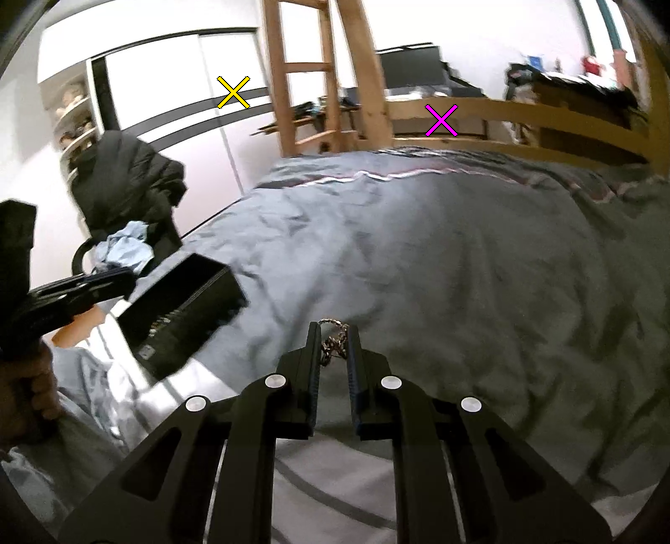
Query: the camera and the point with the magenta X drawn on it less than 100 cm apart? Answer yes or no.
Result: no
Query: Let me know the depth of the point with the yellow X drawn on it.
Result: 192.7 cm
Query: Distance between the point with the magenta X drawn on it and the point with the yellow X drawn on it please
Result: 191.9 cm
